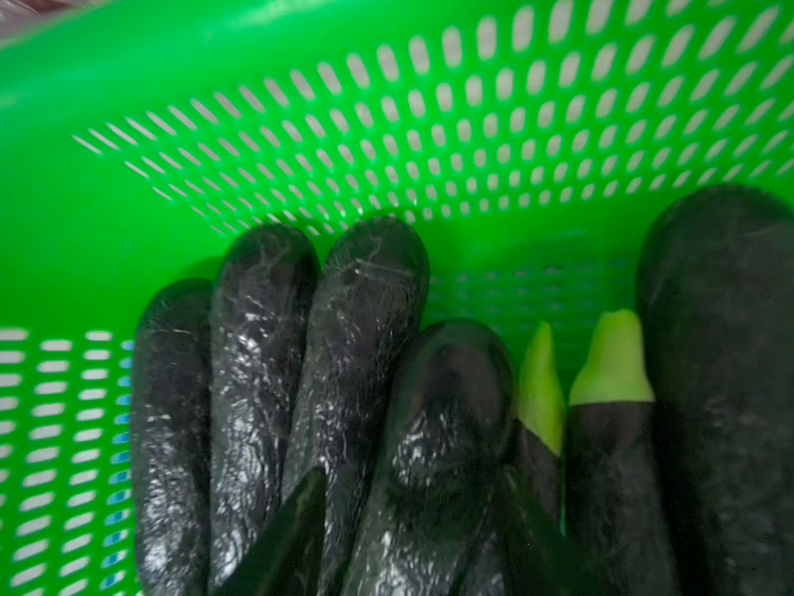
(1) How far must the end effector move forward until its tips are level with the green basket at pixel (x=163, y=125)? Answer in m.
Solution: Estimated 0.039 meters.
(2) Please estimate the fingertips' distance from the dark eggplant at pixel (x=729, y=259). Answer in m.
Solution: The gap is 0.104 meters.
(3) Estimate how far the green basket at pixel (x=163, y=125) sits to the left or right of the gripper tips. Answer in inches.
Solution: Maybe 2.7 inches to the left.
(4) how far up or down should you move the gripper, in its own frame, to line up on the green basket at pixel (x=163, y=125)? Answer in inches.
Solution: Shift 3.4 inches up.
